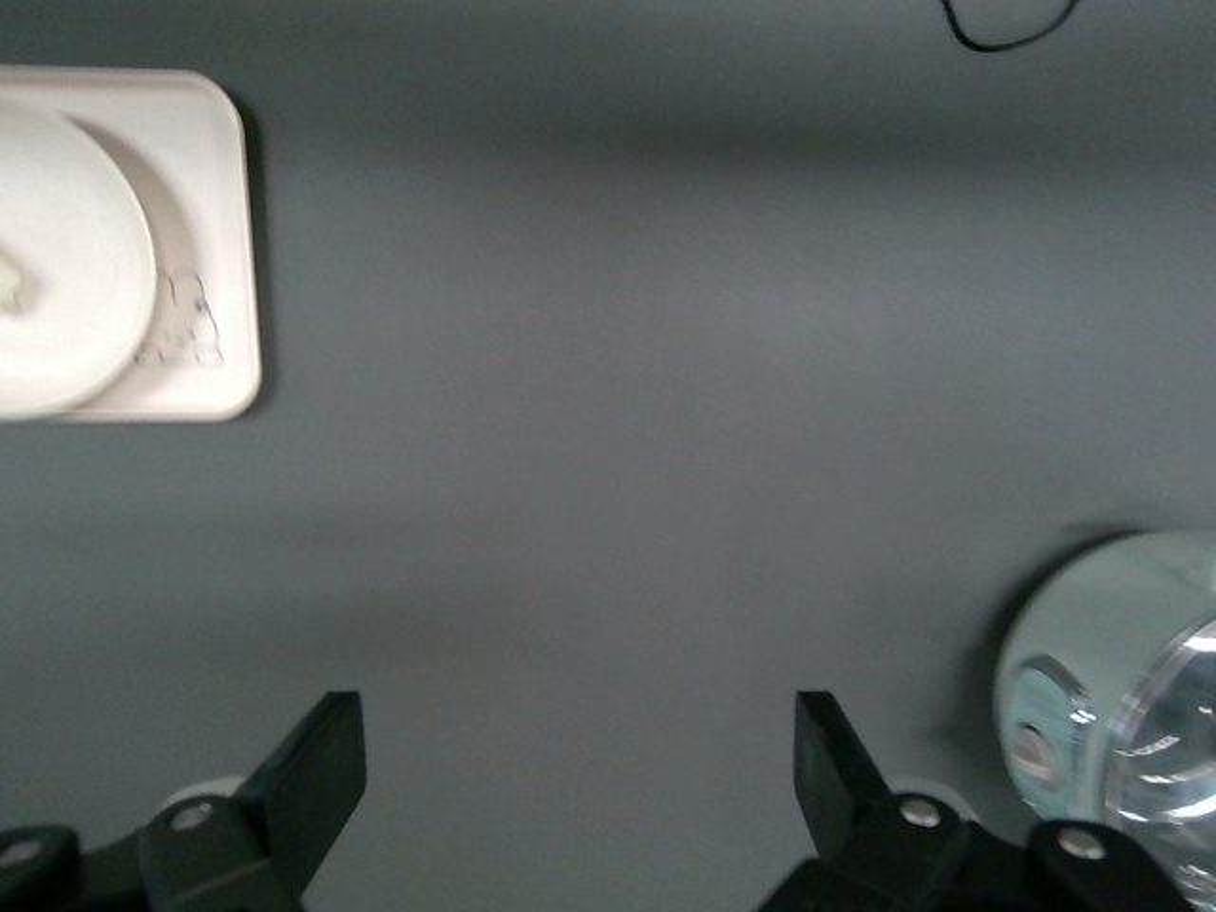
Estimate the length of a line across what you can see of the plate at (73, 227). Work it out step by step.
Real size ≈ 17.6 cm
Edges: (77, 128), (77, 403)
Apparent size = 403 - 128 = 275 px
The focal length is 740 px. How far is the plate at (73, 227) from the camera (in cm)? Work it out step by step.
Distance = focal length * real size / apparent size = 740 * 17.6 / 275 = 47.4 cm
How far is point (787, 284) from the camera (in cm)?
50.4
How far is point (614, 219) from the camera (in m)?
0.493
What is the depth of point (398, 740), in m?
0.550
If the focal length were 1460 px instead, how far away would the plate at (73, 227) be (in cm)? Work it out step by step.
Distance = focal length * real size / apparent size = 1460 * 17.6 / 275 = 93.4 cm
